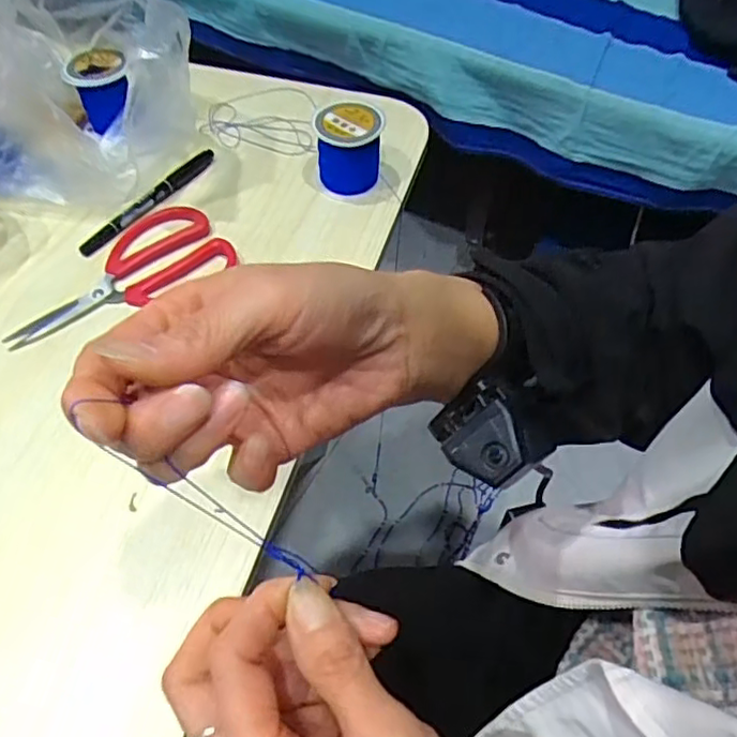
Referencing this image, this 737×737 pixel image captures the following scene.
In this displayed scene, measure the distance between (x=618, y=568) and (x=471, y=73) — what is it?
621mm

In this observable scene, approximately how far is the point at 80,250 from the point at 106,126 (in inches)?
5.50

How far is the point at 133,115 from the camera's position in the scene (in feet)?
1.540

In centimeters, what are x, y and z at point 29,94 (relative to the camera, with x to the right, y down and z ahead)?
(-24.9, -20.1, 49.2)

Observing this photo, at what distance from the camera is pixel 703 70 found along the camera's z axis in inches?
28.25

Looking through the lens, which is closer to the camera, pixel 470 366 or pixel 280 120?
pixel 470 366

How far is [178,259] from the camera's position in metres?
0.495

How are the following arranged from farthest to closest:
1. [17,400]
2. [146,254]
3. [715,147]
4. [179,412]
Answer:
1. [715,147]
2. [146,254]
3. [17,400]
4. [179,412]

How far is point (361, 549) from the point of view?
891mm

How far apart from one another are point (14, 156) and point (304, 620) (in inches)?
18.57

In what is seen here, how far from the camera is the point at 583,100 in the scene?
726 millimetres

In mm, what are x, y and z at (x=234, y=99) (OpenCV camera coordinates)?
(-124, -248, 617)

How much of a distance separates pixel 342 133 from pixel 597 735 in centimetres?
42.2

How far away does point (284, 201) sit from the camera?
529 millimetres

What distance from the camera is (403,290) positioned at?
0.249 meters

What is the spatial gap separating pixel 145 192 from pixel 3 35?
0.448 feet

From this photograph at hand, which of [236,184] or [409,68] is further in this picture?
[409,68]

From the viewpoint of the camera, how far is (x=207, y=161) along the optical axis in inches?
22.09

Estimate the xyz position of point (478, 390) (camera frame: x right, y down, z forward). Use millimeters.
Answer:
(48, 10, 294)

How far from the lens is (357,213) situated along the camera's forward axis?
0.539m

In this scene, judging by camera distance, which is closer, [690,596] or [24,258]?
[690,596]

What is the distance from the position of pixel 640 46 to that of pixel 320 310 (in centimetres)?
69.6

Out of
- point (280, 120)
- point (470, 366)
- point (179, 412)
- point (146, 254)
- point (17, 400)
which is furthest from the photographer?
point (280, 120)
